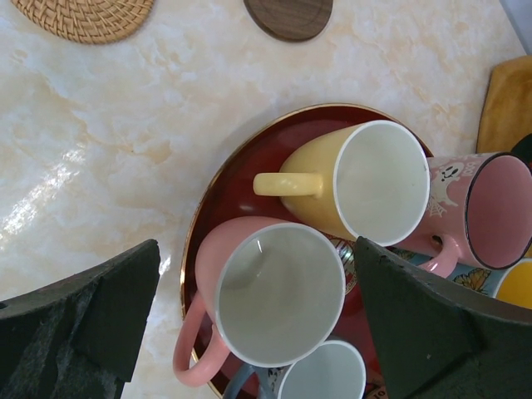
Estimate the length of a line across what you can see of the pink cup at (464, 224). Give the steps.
Actual size ≈ 7.9 cm
Edges: (464, 155), (464, 263)
Apparent size = 263 - 155 = 108 px
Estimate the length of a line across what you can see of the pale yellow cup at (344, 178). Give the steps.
Actual size ≈ 7.3 cm
Edges: (327, 232), (363, 124)
Apparent size = √((363 - 327)² + (232 - 124)²) = 114 px
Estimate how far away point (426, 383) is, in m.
0.085
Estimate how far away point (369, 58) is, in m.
0.327
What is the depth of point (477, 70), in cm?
39.2
